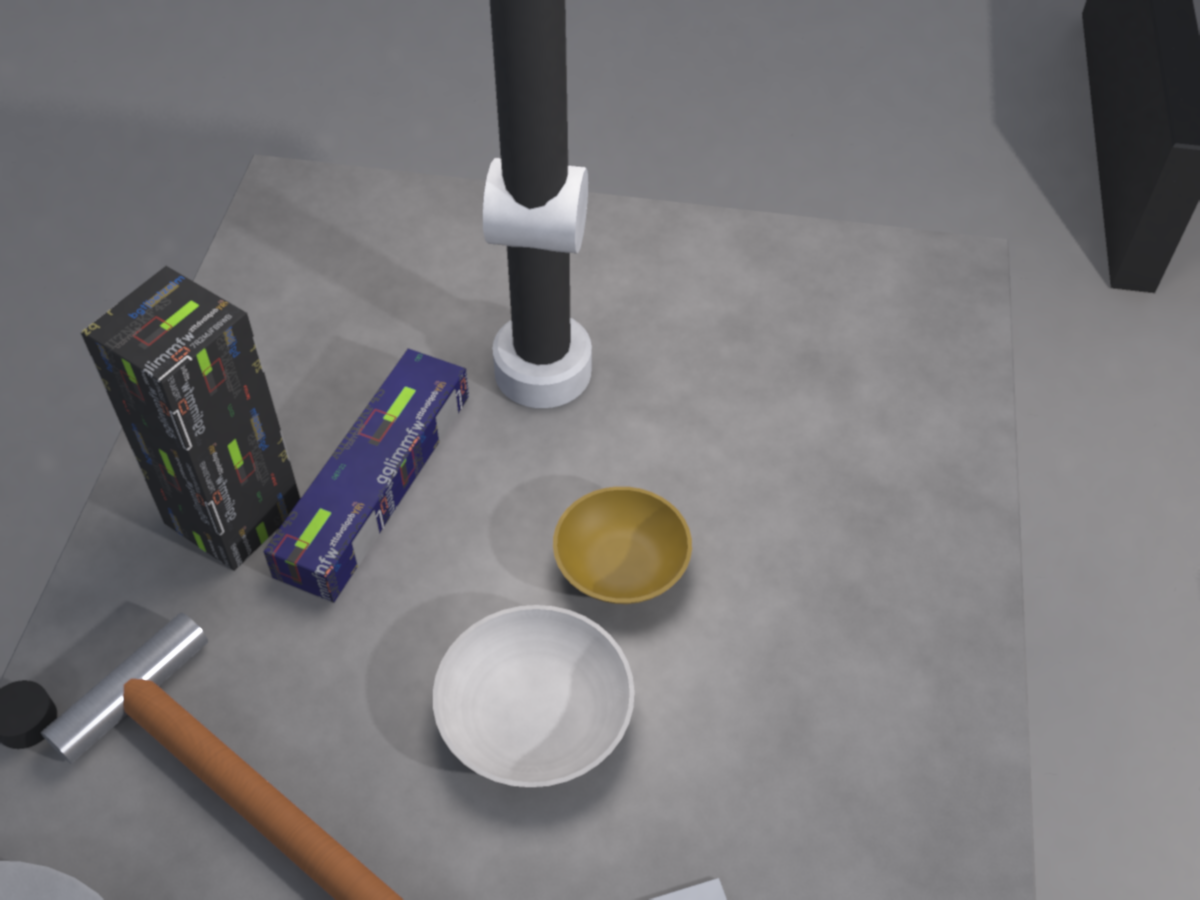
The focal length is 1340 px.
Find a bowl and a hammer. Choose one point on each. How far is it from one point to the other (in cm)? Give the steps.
Bowl: pixel (533, 696), depth ≈ 86.2 cm
Hammer: pixel (208, 758), depth ≈ 81.1 cm
Offset across the image ≈ 19.6 cm
Depth offset = 86.2 - 81.1 = 5.1 cm
Total distance = √(offset across the image² + depth offset²) = √(19.6² + 5.1²) = 20.3 cm
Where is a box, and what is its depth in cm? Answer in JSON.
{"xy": [196, 413], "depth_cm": 80.5}
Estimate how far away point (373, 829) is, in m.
0.812
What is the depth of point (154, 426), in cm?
82.2
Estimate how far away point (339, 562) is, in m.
0.893
